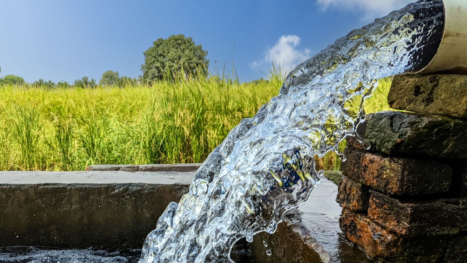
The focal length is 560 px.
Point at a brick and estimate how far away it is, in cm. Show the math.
Position in the image: (391, 242)
Endpoints: (340, 226), (441, 258)
Size in the image = sqrt((441 - 340)**2 + (258 - 226)**2) = 106 px
Physical size ~ 18.7 cm
Depth = focal length * physical size / size in the image = 560 * 18.7 / 106 = 98.8 cm
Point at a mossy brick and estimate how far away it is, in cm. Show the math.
Position in the image: (396, 173)
Endpoints: (342, 164), (450, 181)
Size in the image = sqrt((450 - 342)**2 + (181 - 164)**2) = 109 px
Physical size ~ 19.2 cm
Depth = focal length * physical size / size in the image = 560 * 19.2 / 109 = 98.6 cm
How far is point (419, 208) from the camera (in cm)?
96.0
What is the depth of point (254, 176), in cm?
109.1
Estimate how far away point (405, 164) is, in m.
0.96
